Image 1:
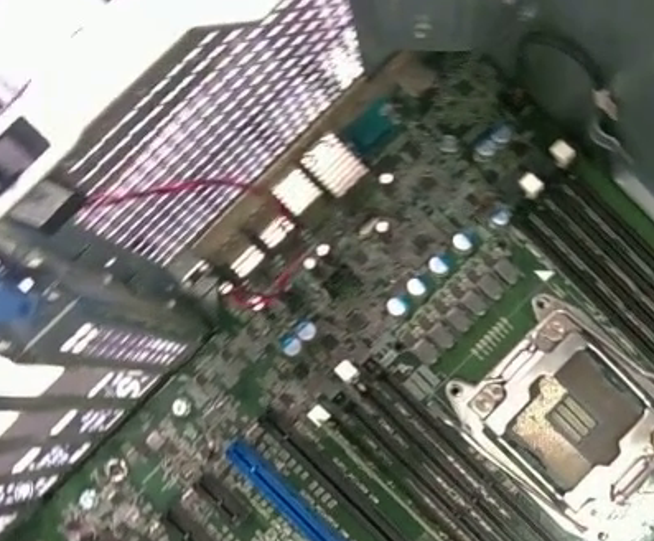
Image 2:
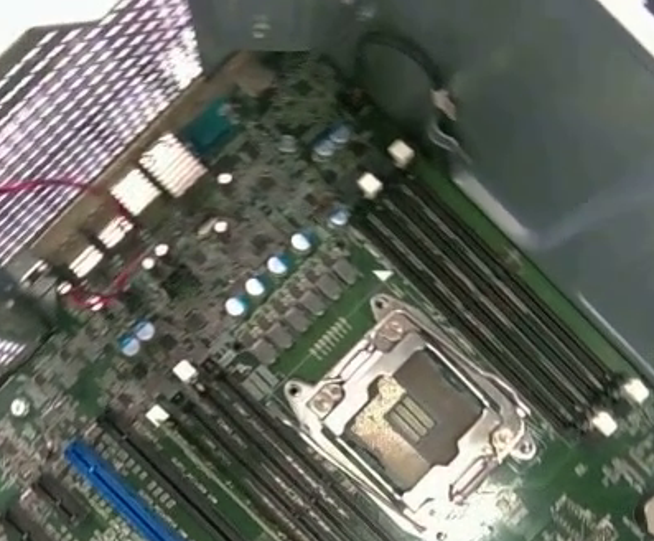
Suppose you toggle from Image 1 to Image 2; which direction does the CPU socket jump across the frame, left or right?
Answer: left
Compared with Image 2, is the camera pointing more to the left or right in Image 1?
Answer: left
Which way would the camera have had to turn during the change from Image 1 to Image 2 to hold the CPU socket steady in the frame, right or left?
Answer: left
